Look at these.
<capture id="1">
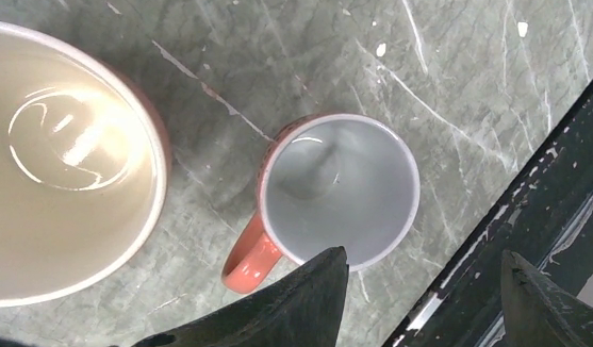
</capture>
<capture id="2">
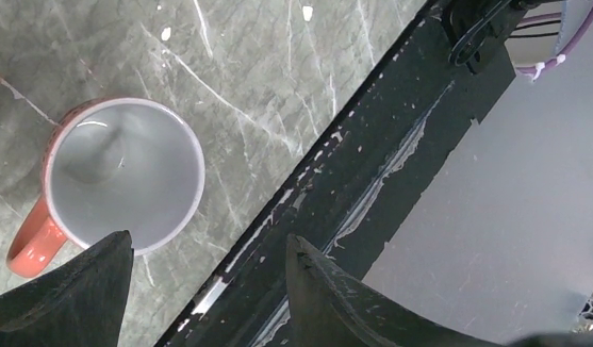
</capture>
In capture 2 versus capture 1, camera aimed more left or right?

right

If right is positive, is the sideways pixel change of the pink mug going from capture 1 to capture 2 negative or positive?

negative

